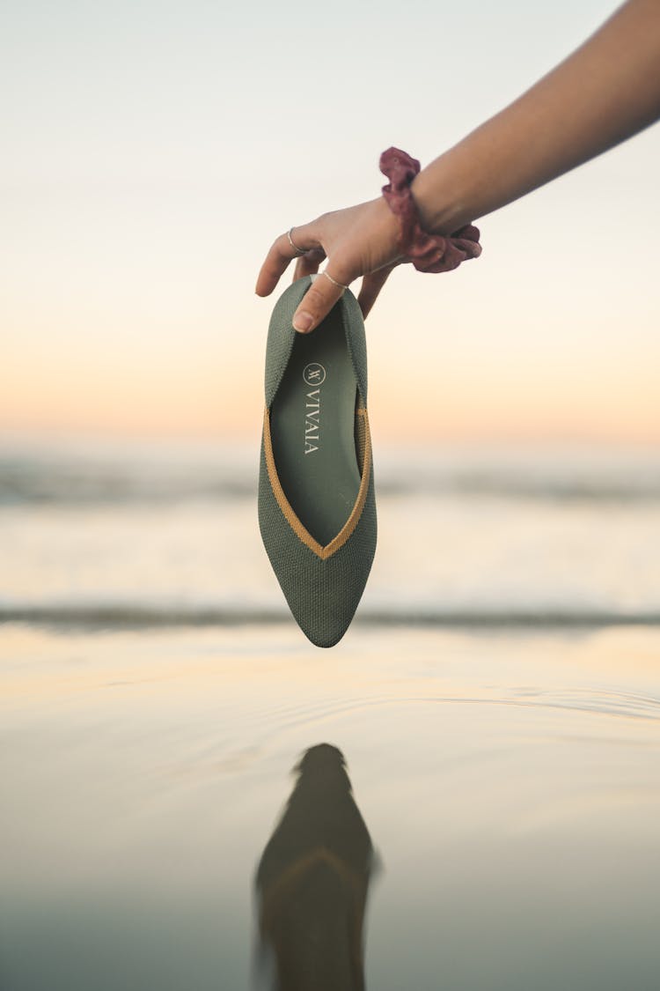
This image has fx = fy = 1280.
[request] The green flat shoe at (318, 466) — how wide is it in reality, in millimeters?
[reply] Approx. 78 millimeters
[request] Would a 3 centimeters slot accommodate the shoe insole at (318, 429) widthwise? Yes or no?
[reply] No
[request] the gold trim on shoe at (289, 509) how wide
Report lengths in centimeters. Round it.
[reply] Approx. 6 centimeters
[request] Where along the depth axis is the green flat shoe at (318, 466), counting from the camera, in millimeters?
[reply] Approx. 912 millimeters
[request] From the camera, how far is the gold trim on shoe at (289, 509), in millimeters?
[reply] Approx. 865 millimeters
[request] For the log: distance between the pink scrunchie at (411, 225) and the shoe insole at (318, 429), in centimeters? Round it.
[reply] Approx. 21 centimeters
